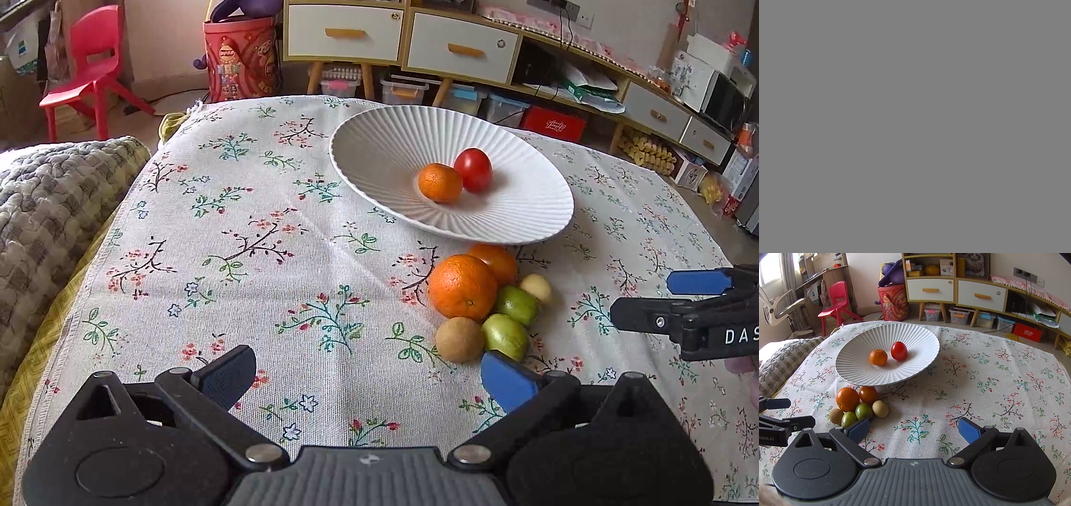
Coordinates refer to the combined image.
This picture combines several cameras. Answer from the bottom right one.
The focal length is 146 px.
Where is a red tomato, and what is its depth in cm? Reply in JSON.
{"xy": [899, 350], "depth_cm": 27.4}
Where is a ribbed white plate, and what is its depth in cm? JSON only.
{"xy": [856, 362], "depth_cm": 27.9}
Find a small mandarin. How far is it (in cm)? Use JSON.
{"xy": [878, 357], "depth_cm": 27.2}
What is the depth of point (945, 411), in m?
0.211
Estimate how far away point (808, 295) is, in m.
1.217
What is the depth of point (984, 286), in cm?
75.4
